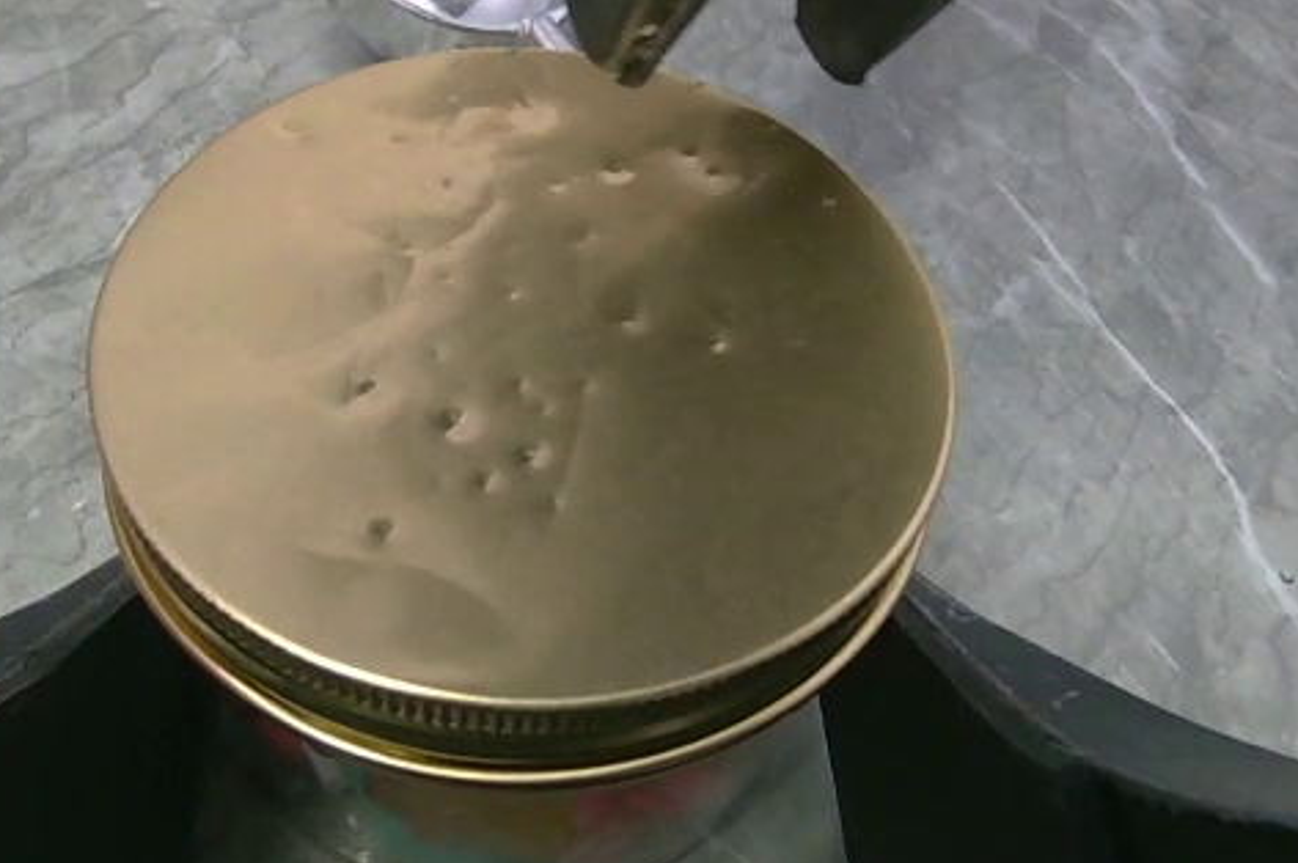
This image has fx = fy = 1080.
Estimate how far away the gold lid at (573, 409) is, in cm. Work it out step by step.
True span ≈ 7.6 cm
Endpoints: (94, 409), (950, 409)
Span in the image = 950 - 94 = 856 px
Distance = focal length × true span / span in the image = 1080 × 7.6 / 856 = 9.6 cm
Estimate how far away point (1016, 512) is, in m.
0.176
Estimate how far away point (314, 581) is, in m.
0.084
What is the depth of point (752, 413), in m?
0.097
